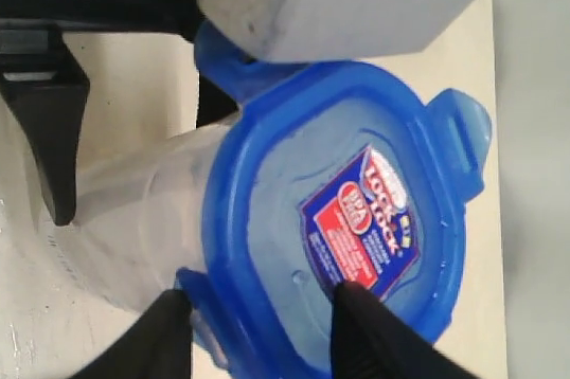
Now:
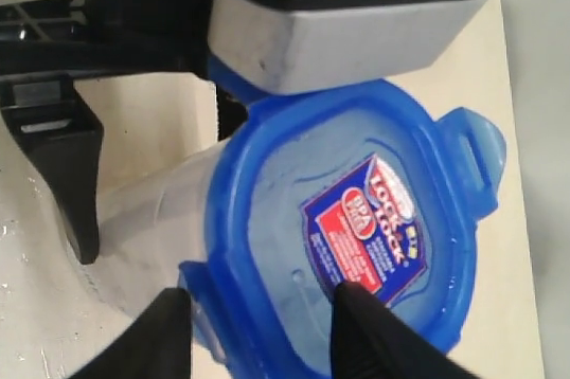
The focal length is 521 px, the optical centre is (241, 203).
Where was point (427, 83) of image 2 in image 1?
[418, 74]
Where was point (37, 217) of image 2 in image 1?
[12, 185]
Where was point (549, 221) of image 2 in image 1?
[522, 221]
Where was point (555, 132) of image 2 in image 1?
[535, 134]
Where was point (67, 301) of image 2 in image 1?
[39, 273]
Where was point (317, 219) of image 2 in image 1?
moved
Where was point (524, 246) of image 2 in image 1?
[497, 244]
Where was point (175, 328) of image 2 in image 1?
on the gripper
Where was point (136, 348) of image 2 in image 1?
on the gripper
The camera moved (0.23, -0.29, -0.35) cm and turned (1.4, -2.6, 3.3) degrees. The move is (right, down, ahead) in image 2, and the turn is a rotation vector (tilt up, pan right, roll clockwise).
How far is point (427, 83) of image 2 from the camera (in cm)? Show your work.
Match in image 1: (418, 74)
Lens distortion: small
Without the rotation = (418, 74) rotated by (-1.4, 2.6, -3.3) degrees = (436, 75)
Disparity in x = 436 - 427 = 9 px, too small to triangulate
Depth by eye ≈ 33.1 cm
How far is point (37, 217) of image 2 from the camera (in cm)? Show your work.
Match in image 1: (12, 185)
Lens distortion: small
Without the rotation = (12, 185) rotated by (-1.4, 2.6, -3.3) degrees = (39, 210)
Disparity in y = 210 - 217 = -7 px, too small to triangulate
Depth by eye ≈ 22.7 cm
